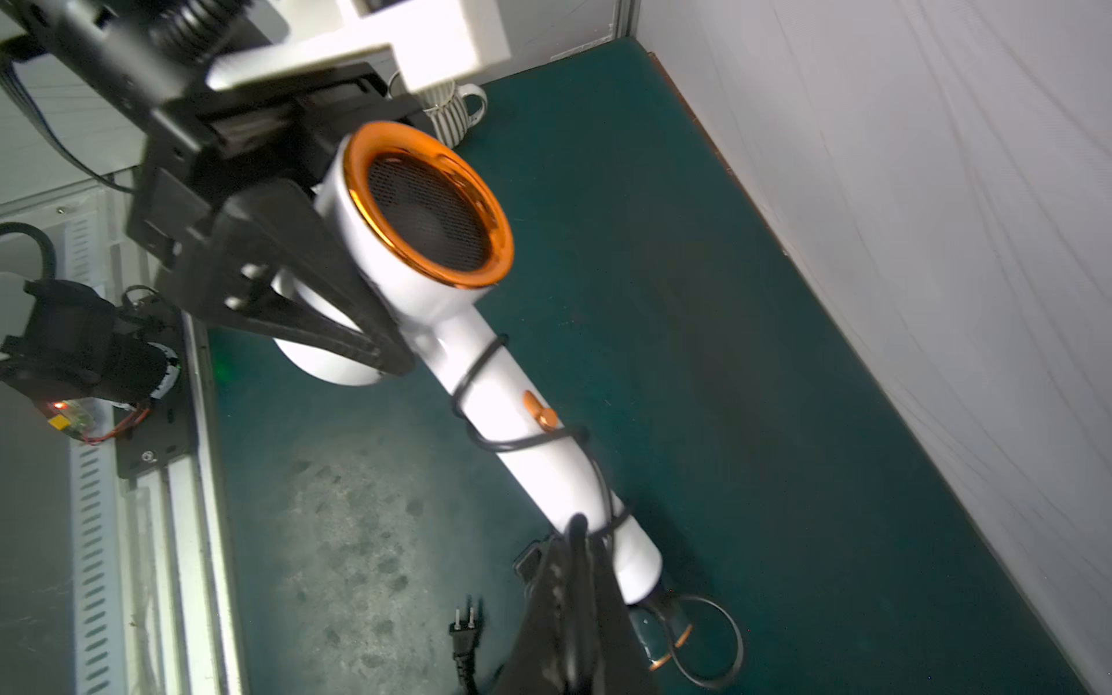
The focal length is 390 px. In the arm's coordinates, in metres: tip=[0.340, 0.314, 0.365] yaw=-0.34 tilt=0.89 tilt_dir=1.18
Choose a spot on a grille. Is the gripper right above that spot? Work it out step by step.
Grille: pixel (430, 215)
Spot straight below the gripper: (549, 535)
Offset right in the image: about -0.057 m
Offset up in the image: about 0.117 m
Image right, in the arm's axes = (cos(yaw), sin(yaw)) = (cos(-0.34), sin(-0.34)) = (0.943, -0.333)
Image up, in the arm's axes = (-sin(yaw), cos(yaw)) = (0.333, 0.943)
Move = offset right * image right + offset up * image up = -0.057 * (0.943, -0.333) + 0.117 * (0.333, 0.943) = (-0.015, 0.129) m
Goal = tip + move = (0.340, 0.314) + (-0.015, 0.129) = (0.325, 0.443) m
Length of the move = sqrt((-0.015)^2 + 0.129^2) = 0.130 m
Lined up (within 0.02 m)? 0.130 >= 0.02, so no
